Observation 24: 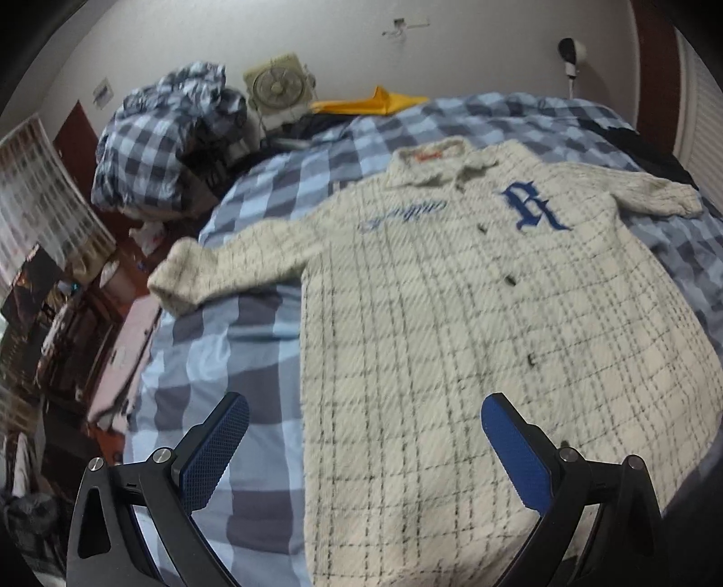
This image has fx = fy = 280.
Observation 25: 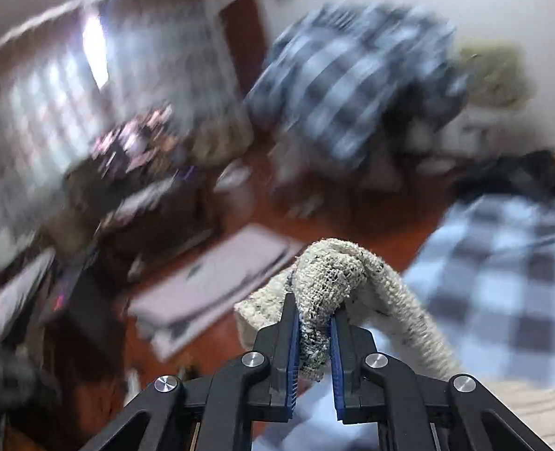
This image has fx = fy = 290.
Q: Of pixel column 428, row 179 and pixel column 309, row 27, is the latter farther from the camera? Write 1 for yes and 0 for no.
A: 0
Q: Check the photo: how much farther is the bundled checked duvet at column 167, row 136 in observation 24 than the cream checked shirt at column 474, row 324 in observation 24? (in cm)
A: 55.0 cm
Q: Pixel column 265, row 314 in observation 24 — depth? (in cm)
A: 36.9 cm
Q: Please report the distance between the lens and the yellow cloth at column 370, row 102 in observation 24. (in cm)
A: 73.1 cm
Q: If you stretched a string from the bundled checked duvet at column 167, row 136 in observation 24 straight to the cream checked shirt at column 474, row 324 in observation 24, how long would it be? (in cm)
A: 141.8 cm
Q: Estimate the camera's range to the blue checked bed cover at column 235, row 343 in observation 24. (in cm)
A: 35.6 cm
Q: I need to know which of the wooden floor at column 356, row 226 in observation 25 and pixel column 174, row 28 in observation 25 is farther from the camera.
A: Pixel column 174, row 28 in observation 25
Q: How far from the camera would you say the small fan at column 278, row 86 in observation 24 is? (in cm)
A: 127.5 cm
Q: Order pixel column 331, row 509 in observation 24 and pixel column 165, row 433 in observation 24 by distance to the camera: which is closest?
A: Pixel column 331, row 509 in observation 24
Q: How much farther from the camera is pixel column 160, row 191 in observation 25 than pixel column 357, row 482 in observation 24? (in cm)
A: 142.6 cm
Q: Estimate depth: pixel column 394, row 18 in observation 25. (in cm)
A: 88.0 cm
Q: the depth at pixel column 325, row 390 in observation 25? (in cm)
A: 33.8 cm
